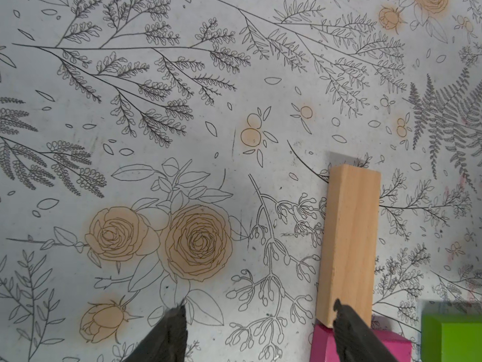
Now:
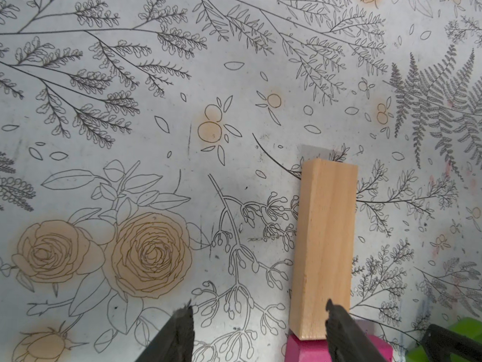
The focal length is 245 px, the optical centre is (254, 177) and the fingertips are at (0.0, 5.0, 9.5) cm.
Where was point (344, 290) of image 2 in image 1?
[367, 286]
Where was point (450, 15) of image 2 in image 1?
[463, 41]
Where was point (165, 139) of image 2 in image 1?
[213, 142]
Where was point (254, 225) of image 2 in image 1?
[286, 222]
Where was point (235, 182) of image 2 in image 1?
[271, 182]
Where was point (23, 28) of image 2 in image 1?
[103, 44]
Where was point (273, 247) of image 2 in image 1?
[303, 242]
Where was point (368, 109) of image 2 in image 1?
[389, 123]
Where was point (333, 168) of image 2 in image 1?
[359, 174]
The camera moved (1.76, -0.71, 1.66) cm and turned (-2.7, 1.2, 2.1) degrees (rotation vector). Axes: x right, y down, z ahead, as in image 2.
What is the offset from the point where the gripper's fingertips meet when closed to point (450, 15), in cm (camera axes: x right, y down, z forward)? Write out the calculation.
Match in image 1: (463, 41)
Lens distortion: small
Corrected for the turn = (463, 41) rotated by (2.7, -1.2, -2.1) degrees = (455, 20)
Shift in x = 455 − 450 = 5 px, too small to triangulate
Depth ≈ 19.1 cm
Right of the camera ≈ 15.3 cm
Down from the camera ≈ -11.9 cm
Offset = (right, down, depth) − fingertips = (15.3, -11.9, 19.1) − (0.0, 5.0, 9.5) = (15.3, -16.9, 9.6) cm
If I closed now, would that point be between the fingertips? no
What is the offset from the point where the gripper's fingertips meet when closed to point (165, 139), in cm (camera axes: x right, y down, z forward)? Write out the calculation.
Match in image 1: (213, 142)
Lens distortion: small
Corrected for the turn = (213, 142) rotated by (2.7, -1.2, -2.1) degrees = (206, 132)
Shift in x = 206 − 165 = 41 px
Pixels from centre = 206 − 254 = -48 px
Depth = (focal length × move right − pixels from centre × move ahead) / shift = (245 × 1.76 − (-48) × 1.66) / 41 = (431.2 − (-79.68)) / 41 = 510.88 / 41 = 12.5 cm
Right of the camera = (x − centre x) × depth / focal length = (165 − 254) × 12.5 / 245 = -4.5 cm
Down from the camera = (y − centre y) × depth / focal length = (139 − 177) × 12.5 / 245 = -1.9 cm
Offset = (right, down, depth) − fingertips = (-4.5, -1.9, 12.5) − (0.0, 5.0, 9.5) = (-4.5, -6.9, 3.0) cm
If I closed now, would that point be between the fingertips? no
